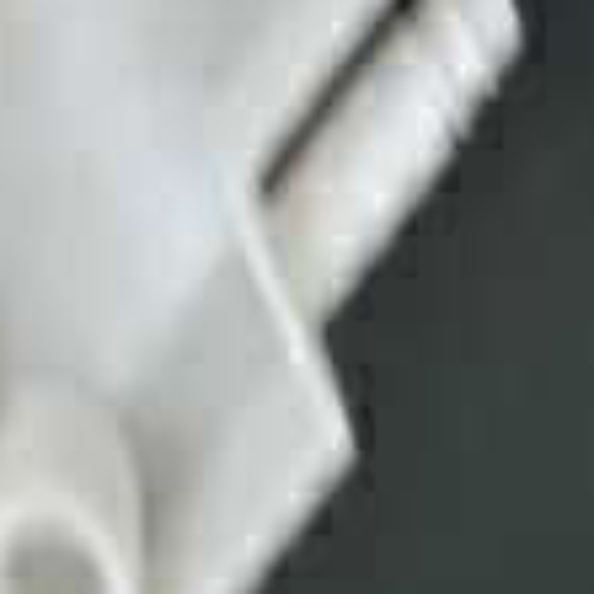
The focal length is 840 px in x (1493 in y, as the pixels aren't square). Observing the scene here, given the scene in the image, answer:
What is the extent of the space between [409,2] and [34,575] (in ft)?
0.306

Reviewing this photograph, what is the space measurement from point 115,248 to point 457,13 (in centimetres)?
6.7

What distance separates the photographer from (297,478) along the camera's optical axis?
157 mm

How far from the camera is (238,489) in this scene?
0.533 ft

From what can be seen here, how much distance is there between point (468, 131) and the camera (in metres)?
0.162

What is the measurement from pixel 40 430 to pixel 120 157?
3.3 centimetres

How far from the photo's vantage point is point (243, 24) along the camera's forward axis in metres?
0.150

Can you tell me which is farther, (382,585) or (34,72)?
(382,585)

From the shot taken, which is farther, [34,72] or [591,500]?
[591,500]

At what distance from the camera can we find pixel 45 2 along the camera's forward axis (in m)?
0.144

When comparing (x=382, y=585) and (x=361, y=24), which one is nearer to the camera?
(x=361, y=24)

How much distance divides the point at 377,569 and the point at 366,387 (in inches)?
0.89

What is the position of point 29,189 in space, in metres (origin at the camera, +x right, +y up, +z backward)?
(-0.048, 0.011, -0.149)

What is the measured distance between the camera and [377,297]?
0.542ft

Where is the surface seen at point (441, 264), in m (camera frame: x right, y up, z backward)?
(0.028, 0.004, -0.166)

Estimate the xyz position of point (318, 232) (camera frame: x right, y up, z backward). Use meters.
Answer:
(0.004, 0.007, -0.157)

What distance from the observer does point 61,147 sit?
5.84 inches

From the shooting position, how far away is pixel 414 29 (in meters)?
0.156

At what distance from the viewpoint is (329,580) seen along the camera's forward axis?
174 mm

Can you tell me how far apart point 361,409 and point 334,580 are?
0.070 ft

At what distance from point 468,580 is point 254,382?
5.2 centimetres
